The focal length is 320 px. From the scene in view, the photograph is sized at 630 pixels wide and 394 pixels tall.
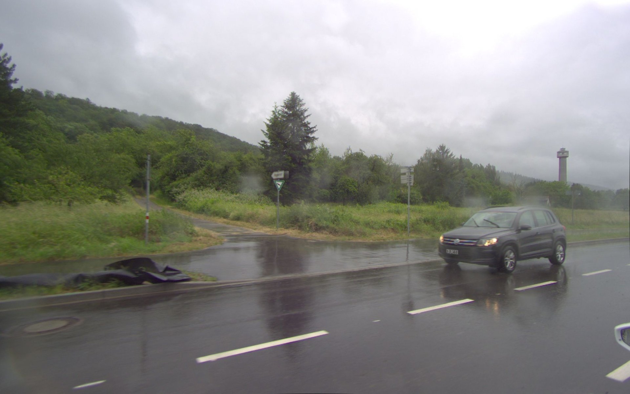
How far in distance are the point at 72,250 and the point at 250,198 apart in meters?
32.8

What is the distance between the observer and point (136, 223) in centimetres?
1068

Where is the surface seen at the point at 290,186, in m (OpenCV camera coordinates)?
(-4.17, -1.97, 50.09)

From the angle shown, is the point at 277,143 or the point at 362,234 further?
the point at 277,143

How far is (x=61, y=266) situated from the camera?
8.36 meters

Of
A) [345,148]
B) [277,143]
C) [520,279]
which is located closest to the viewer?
[520,279]

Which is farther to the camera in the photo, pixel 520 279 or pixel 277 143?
pixel 277 143

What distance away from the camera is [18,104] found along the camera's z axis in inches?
1710

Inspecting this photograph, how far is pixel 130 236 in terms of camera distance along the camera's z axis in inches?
413

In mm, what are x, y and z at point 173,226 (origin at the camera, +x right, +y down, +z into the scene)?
(-5261, 936, 11840)

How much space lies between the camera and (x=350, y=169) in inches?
2358

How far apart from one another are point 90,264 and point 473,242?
10.4 metres

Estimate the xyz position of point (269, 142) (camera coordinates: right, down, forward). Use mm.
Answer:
(-6998, -7952, 46770)

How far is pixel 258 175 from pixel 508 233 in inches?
1979

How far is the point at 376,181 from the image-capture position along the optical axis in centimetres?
6755

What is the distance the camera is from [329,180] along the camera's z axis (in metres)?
66.5

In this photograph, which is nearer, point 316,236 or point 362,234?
point 316,236

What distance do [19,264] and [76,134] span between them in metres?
23.9

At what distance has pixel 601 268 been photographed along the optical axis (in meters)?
8.48

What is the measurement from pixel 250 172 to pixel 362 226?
42.4 m

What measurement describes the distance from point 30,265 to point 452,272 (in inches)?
424

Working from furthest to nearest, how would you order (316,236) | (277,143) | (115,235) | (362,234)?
(277,143), (362,234), (316,236), (115,235)

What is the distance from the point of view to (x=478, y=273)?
27.9 feet
